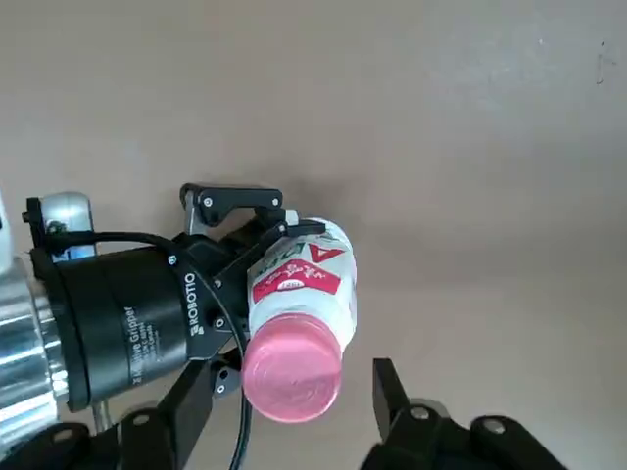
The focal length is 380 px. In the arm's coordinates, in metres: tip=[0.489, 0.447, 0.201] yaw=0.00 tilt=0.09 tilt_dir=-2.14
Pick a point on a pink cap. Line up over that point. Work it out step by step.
Pink cap: at (292, 366)
Spot straight below the gripper: (294, 369)
Offset right in the picture ≈ 0.000 m
Offset up in the picture ≈ 0.005 m
Picture right, in the arm's axes = (cos(yaw), sin(yaw)) = (cos(0.00), sin(0.00)) = (1.000, 0.000)
Picture up, in the arm's axes = (-sin(yaw), cos(yaw)) = (0.000, 1.000)
Move = offset right × picture right + offset up × picture up = 0.000 × (1.000, 0.000) + 0.005 × (0.000, 1.000) = (0.000, 0.005) m
Goal = tip + move = (0.489, 0.447) + (0.000, 0.005) = (0.489, 0.452) m
Length of the move = √(0.000² + 0.005²) = 0.005 m
Already lined up (within 0.02 m)? 0.005 < 0.02, so yes
